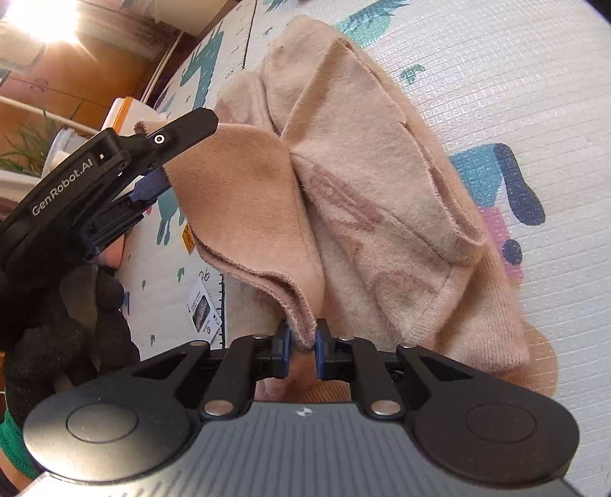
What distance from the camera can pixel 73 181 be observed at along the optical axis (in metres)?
0.087

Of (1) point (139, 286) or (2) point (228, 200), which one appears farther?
(1) point (139, 286)

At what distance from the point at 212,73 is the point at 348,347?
701mm

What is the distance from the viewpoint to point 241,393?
0.203 ft

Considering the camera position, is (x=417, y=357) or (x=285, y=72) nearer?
(x=417, y=357)

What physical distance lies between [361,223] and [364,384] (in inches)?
4.89

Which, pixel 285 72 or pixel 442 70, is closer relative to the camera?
pixel 442 70

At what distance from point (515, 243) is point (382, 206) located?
0.088 meters

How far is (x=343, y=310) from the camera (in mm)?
192

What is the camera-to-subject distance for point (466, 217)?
13.4cm

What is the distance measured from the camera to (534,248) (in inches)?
4.90

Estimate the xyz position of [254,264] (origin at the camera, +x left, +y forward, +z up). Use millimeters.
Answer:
(26, 156, -4)

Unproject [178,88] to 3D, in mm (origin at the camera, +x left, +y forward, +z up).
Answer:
(419, 781, 577)

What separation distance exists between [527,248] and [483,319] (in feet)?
0.179

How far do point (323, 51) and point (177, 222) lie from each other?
1.169ft

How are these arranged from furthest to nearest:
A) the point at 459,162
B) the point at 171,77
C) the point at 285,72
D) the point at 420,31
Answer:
the point at 171,77 → the point at 285,72 → the point at 420,31 → the point at 459,162

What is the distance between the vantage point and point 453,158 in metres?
0.169

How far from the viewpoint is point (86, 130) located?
92.1 centimetres

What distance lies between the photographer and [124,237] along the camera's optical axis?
30.34 inches

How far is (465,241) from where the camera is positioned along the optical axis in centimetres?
12.2

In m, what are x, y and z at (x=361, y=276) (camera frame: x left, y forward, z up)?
(-0.038, 0.175, -0.012)

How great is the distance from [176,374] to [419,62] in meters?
0.282

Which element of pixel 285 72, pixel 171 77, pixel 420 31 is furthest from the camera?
pixel 171 77
